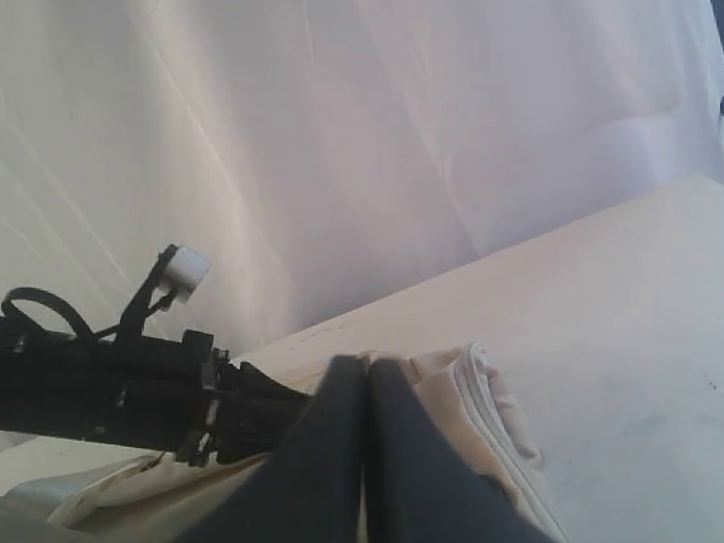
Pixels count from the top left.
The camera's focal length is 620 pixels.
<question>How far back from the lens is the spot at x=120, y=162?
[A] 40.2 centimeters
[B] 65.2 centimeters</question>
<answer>B</answer>
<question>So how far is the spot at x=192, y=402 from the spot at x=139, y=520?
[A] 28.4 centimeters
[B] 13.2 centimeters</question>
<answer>B</answer>
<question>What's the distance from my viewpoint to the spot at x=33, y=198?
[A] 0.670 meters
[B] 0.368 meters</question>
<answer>A</answer>
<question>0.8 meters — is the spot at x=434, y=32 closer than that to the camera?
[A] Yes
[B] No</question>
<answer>A</answer>
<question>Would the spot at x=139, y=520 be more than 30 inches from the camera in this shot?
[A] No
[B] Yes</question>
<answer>A</answer>
